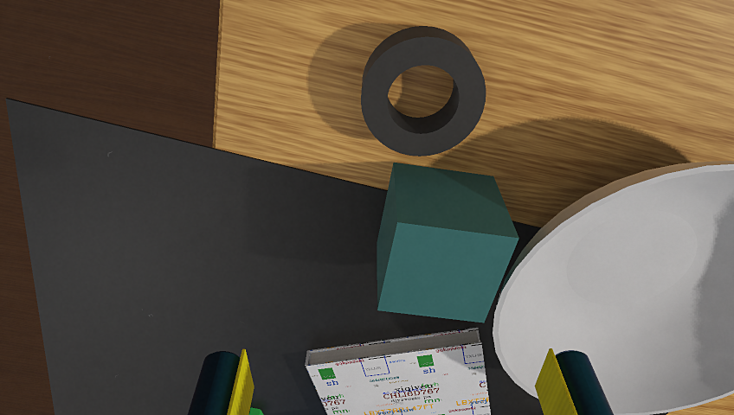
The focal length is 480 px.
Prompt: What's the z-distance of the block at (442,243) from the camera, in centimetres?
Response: It's roughly 21.0 centimetres from the lens.

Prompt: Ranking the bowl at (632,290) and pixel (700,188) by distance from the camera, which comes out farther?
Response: the bowl at (632,290)

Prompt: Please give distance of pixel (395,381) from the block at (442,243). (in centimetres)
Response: About 16.0 centimetres, straight-line.

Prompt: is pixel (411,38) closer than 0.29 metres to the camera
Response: yes

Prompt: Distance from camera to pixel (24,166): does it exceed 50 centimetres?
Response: no

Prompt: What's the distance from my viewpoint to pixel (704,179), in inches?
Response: Depth: 9.2 inches.

